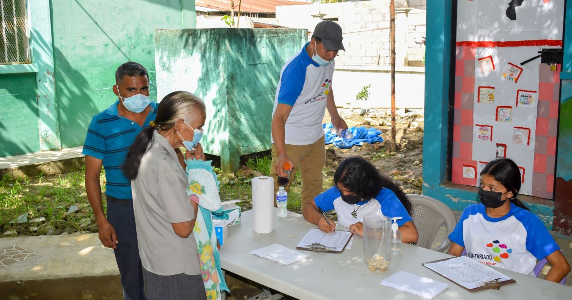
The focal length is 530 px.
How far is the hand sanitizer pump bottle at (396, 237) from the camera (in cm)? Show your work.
Endpoints: (396, 217), (396, 253)
Real size ≈ 18.1 cm
Apparent size = 253 − 217 = 36 px
Depth = focal length × real size / apparent size = 530 × 18.1 / 36 = 266.5 cm
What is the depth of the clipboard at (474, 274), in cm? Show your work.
Endpoints: (422, 264), (515, 281)
Real size ≈ 39.0 cm
Apparent size = √((515 − 422)² + (281 − 264)²) = 95 px
Depth = focal length × real size / apparent size = 530 × 39.0 / 95 = 217.6 cm
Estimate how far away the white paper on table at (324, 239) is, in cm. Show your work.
Endpoints: (301, 239), (349, 243)
Real size ≈ 25.0 cm
Apparent size = √((349 − 301)² + (243 − 239)²) = 48 px
Depth = focal length × real size / apparent size = 530 × 25.0 / 48 = 276.0 cm
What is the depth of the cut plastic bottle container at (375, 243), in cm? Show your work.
Endpoints: (377, 215), (377, 270)
Real size ≈ 24.7 cm
Apparent size = 270 − 215 = 55 px
Depth = focal length × real size / apparent size = 530 × 24.7 / 55 = 238.0 cm
